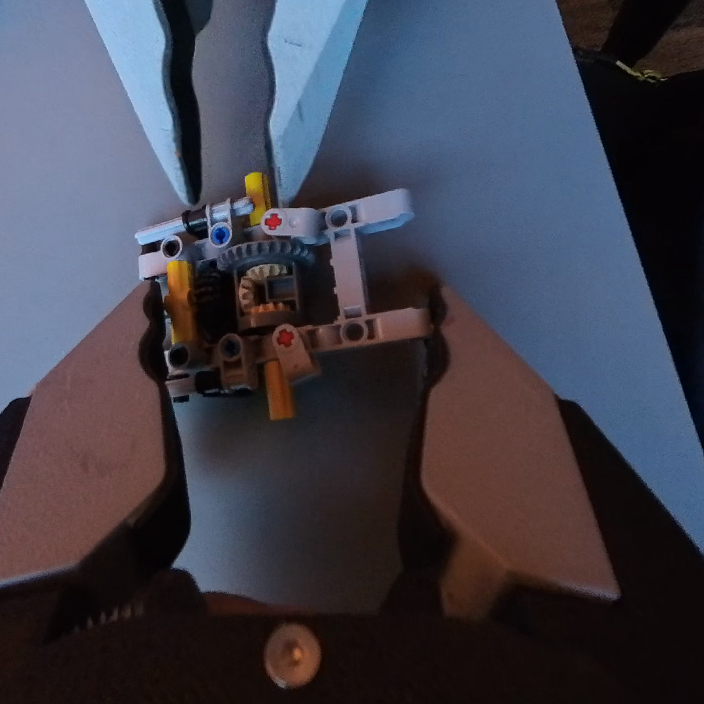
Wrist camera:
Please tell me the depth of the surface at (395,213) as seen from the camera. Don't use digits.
one hundred twenty-five millimetres
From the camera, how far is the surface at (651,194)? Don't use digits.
two hundred twenty-three millimetres
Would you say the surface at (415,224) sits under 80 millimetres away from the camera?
no
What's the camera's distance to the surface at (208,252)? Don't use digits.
one hundred thirty-five millimetres
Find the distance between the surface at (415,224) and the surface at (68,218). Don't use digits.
one hundred eighteen millimetres
